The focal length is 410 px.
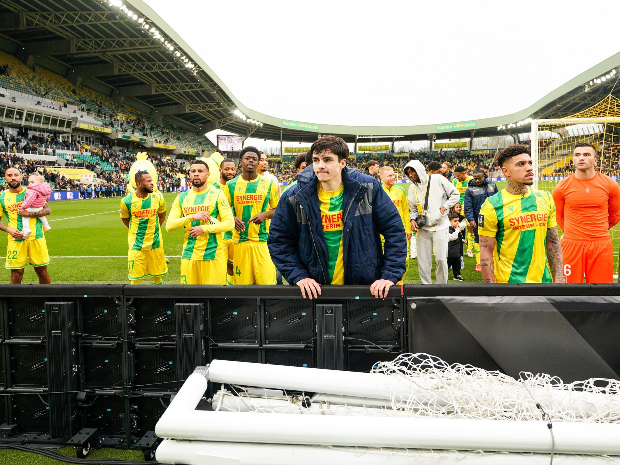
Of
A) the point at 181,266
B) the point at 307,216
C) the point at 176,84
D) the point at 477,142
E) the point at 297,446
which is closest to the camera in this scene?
the point at 297,446

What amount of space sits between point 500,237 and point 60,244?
1149 cm

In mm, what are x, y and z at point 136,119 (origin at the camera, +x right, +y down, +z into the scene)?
(-21482, -13898, 49677)

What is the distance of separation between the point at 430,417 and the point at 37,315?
2.40 m

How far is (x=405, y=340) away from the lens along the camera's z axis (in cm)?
242

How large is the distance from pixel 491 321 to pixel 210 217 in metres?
3.22

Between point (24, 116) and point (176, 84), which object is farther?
point (176, 84)

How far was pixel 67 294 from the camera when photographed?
8.17 feet

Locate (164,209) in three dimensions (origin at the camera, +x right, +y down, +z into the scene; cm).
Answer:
(-216, -33, 595)

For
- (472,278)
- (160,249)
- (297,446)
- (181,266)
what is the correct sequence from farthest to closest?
1. (472,278)
2. (160,249)
3. (181,266)
4. (297,446)

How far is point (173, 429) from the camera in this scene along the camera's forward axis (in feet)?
5.30

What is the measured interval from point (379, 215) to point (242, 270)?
9.58ft

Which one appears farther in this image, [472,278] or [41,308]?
[472,278]

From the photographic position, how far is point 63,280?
24.3 feet

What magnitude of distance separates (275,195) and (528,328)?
3734mm

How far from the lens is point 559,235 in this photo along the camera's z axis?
9281 mm

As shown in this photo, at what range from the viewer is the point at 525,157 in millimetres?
3371

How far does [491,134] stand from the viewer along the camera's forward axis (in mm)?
61059

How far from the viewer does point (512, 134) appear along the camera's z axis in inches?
2287

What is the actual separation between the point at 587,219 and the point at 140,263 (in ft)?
17.9

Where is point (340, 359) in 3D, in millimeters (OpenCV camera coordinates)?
(177, 747, 2384)

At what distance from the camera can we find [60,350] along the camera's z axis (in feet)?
8.09

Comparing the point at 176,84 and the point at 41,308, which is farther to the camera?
the point at 176,84
